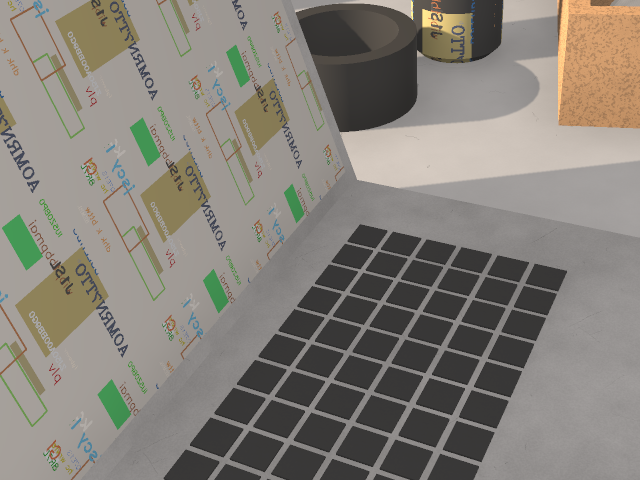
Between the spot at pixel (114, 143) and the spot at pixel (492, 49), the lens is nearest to the spot at pixel (114, 143).
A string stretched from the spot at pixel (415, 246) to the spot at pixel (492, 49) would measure twenty-five centimetres.
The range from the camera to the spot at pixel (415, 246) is forty-eight centimetres.
